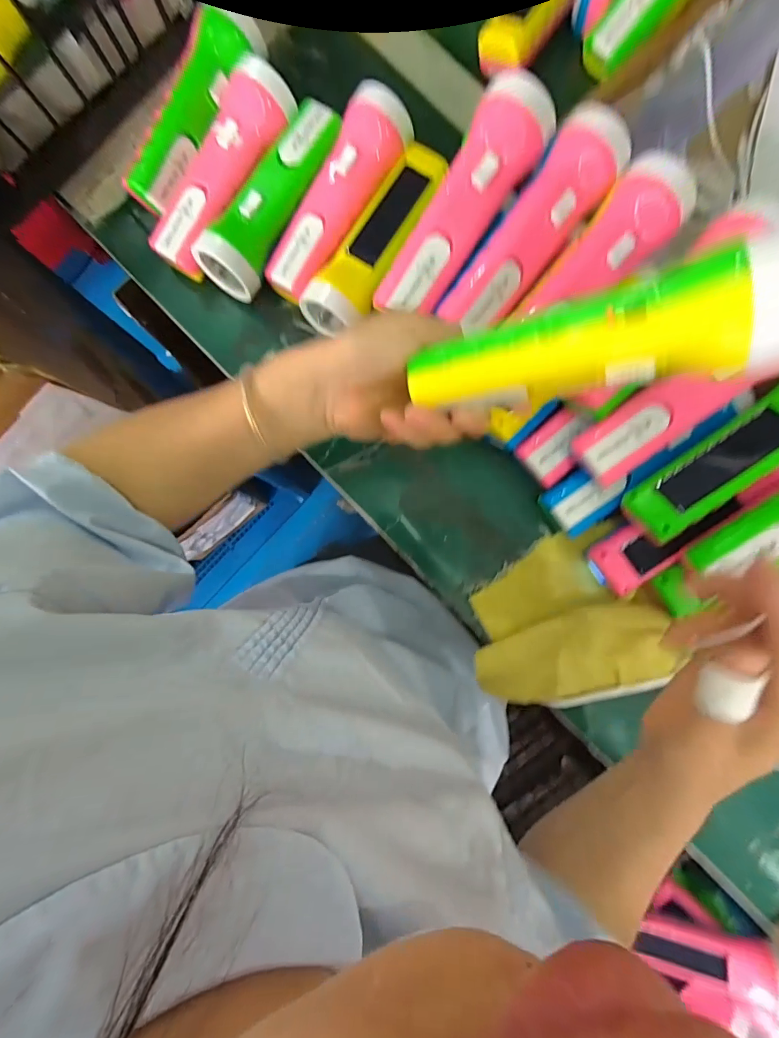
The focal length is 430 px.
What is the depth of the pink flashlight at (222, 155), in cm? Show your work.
Endpoints: (274, 69), (174, 268)
Physical span: about 18.3 cm
Span in the image = sqrt((274 - 174)^2 + (268 - 69)^2) = 223 px
Depth = focal length * physical span / span in the image = 430 * 18.3 / 223 = 35.3 cm
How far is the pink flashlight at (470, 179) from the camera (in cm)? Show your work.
Endpoints: (533, 74), (407, 309)
Physical span: about 19.0 cm
Span in the image = sqrt((533 - 407)^2 + (309 - 74)^2) = 267 px
Depth = focal length * physical span / span in the image = 430 * 19.0 / 267 = 30.6 cm
